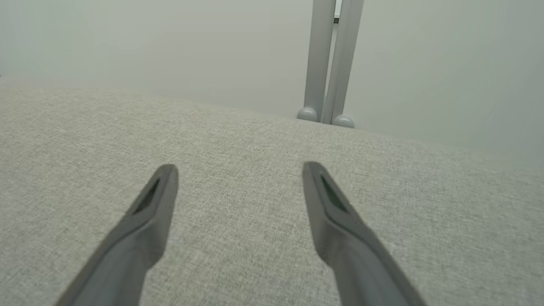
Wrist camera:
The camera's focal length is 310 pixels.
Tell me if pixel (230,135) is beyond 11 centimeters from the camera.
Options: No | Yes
Yes
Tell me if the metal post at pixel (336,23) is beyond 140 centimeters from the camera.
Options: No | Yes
No
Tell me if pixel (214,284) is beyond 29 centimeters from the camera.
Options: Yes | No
No
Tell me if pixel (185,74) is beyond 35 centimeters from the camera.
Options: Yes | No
Yes
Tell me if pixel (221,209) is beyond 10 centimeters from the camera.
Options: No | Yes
Yes
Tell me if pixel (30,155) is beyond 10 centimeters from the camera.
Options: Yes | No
Yes
